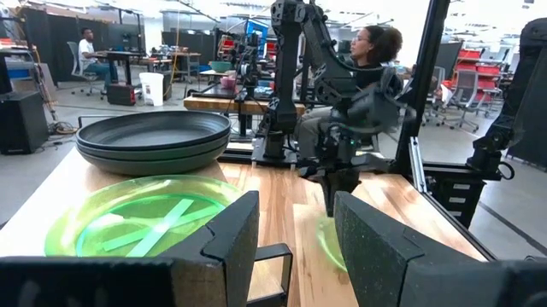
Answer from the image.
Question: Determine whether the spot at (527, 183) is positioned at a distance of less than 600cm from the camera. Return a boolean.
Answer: True

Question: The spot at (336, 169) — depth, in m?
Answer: 0.471m.

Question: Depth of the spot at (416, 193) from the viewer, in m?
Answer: 0.647m.

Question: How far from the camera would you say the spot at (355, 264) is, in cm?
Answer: 8.3cm.

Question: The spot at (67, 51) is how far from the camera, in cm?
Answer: 420.2cm.

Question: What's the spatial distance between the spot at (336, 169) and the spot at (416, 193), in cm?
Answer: 29.6cm.

